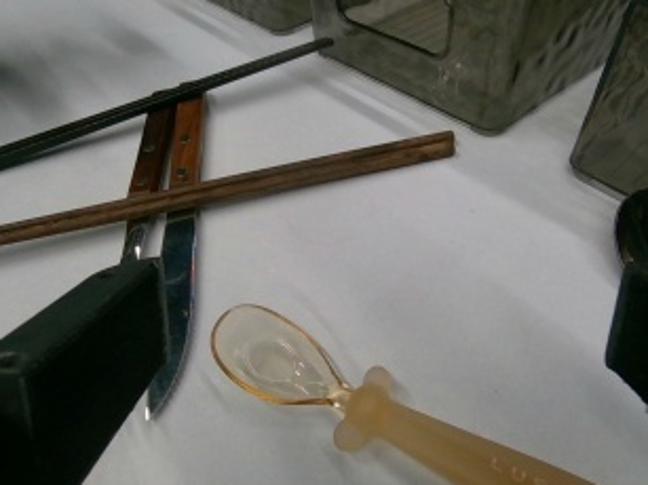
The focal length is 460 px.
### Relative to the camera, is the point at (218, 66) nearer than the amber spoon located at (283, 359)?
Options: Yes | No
No

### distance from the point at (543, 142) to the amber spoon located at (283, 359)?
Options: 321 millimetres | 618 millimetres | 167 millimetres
167 millimetres

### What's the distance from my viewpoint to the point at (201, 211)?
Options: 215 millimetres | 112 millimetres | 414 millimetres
215 millimetres

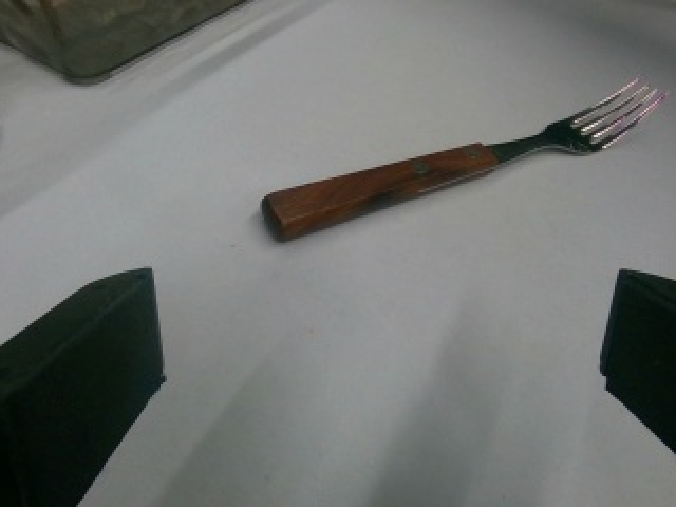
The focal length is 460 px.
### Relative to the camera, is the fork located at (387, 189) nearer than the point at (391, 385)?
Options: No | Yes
No

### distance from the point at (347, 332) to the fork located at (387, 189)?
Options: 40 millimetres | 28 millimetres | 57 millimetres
57 millimetres

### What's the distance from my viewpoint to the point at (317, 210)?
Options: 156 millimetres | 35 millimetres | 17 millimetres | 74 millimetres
156 millimetres

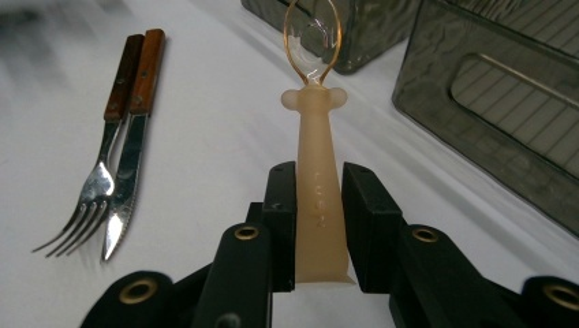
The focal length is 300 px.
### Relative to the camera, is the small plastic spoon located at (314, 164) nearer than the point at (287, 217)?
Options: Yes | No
No

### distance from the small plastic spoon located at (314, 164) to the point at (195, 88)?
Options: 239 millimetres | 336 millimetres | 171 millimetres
171 millimetres

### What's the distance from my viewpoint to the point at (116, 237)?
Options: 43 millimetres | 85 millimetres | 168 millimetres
168 millimetres

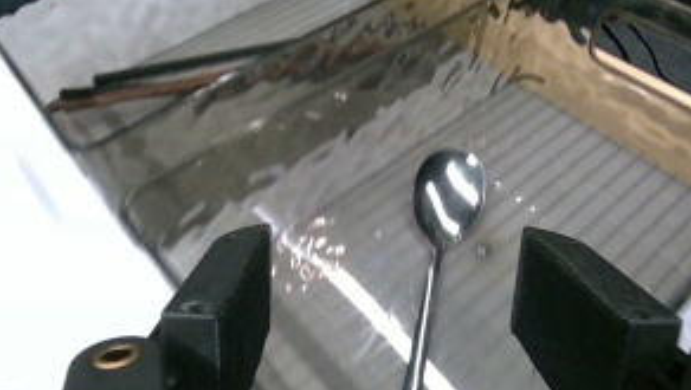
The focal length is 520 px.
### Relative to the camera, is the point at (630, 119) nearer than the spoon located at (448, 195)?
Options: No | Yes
No

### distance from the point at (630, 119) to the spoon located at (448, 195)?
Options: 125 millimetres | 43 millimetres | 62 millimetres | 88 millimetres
125 millimetres

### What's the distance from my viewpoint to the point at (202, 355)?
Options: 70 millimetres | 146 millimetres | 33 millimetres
70 millimetres

